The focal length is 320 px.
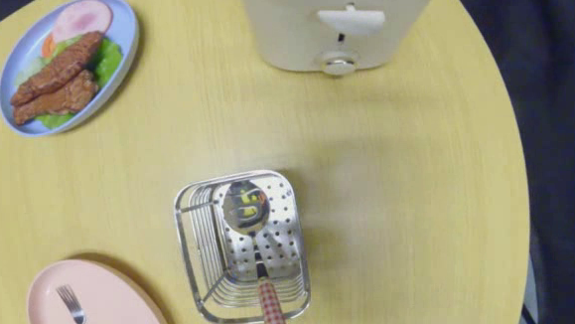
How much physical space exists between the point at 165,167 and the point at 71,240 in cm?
14.4

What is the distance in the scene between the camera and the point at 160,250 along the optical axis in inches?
10.81

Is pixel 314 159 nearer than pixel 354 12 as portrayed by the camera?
No

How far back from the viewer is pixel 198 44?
30.1cm

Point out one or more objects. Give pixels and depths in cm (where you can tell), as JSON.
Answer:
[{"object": "blue plate", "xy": [127, 41], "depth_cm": 28.4}, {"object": "fork", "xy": [80, 321], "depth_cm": 25.8}, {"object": "wire cutlery holder", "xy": [201, 256]}, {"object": "round wooden worktop", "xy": [399, 177], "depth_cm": 27.7}, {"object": "spoon", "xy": [265, 286]}]

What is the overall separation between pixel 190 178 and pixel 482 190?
28.1 centimetres

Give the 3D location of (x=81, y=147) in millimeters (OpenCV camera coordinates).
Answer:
(-213, -31, 292)

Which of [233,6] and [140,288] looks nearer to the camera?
[140,288]

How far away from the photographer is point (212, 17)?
1.000 feet

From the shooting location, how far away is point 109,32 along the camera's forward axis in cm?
29.3

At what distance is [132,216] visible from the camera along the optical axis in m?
0.28

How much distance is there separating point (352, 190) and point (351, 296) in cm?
11.0

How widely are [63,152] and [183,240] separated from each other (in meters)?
0.22

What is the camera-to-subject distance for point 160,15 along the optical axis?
12.12 inches

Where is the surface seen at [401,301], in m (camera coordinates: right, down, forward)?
(0.113, 0.142, 0.261)

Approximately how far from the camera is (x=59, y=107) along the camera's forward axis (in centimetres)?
25.5

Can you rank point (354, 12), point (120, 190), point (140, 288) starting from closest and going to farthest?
1. point (354, 12)
2. point (140, 288)
3. point (120, 190)

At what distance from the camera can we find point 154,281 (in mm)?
270
